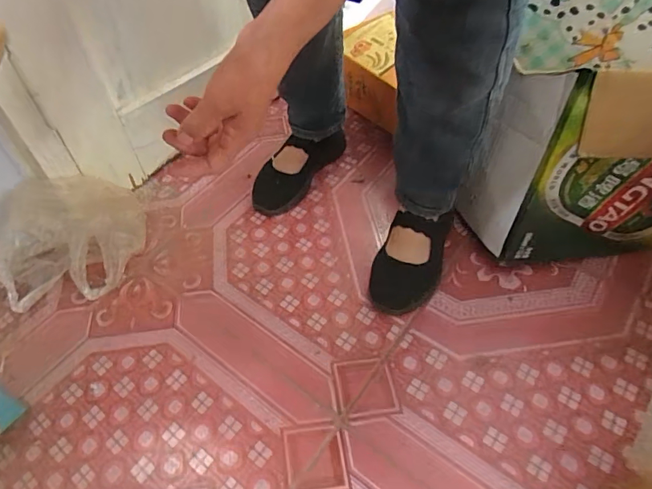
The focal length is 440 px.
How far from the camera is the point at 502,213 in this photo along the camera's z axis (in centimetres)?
62.9

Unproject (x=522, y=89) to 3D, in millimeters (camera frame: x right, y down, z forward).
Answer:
(239, -189, 563)

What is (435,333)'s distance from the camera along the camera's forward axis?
63.4 centimetres

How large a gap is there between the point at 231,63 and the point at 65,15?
1.335 ft

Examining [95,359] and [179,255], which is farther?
[179,255]

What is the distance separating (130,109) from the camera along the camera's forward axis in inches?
28.23

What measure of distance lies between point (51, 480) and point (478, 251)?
2.158 ft

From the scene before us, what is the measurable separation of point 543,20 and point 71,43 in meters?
0.626

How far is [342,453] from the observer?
526 mm

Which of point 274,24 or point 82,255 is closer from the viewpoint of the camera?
point 274,24

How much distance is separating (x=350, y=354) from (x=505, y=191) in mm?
303

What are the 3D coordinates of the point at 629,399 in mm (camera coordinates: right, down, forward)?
(360, 186, 564)

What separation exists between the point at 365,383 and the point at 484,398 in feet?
0.479

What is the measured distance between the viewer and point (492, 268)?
68.6cm

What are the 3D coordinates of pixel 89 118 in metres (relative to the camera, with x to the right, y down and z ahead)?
(-0.375, -0.199, 0.660)

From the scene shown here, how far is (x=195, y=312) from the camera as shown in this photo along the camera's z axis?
89.5 cm

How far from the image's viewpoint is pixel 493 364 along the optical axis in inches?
23.45

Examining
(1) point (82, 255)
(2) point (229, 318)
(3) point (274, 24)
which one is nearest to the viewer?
(3) point (274, 24)

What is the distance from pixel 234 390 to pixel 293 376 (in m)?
0.082

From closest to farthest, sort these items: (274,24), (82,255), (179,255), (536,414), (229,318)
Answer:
(274,24), (536,414), (82,255), (179,255), (229,318)

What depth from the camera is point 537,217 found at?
1.990 feet

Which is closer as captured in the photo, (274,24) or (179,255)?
(274,24)

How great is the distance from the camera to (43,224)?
650mm
